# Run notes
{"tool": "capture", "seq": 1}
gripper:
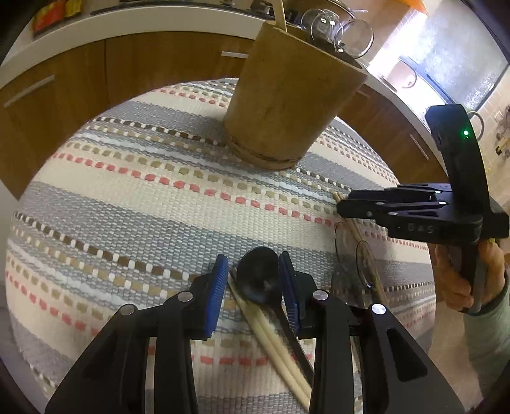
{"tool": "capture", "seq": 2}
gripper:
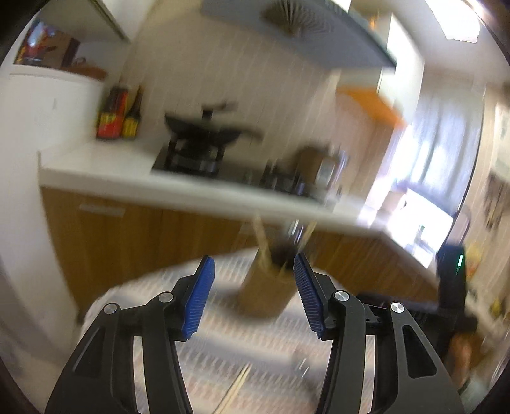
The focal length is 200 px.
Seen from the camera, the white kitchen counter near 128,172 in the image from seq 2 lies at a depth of 0.431 m.
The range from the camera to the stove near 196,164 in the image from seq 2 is 0.669 m.
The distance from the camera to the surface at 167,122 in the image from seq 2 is 0.591 m.
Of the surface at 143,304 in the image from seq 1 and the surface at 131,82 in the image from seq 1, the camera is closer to the surface at 143,304 in the image from seq 1.
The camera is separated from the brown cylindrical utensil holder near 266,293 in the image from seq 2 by 0.281 m.
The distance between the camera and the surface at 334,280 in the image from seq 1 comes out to 0.162 m.
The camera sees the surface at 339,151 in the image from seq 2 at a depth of 1.313 m.
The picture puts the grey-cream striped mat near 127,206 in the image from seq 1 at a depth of 0.125 m.
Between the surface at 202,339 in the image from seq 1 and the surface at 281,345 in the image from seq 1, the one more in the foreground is the surface at 202,339 in the image from seq 1.
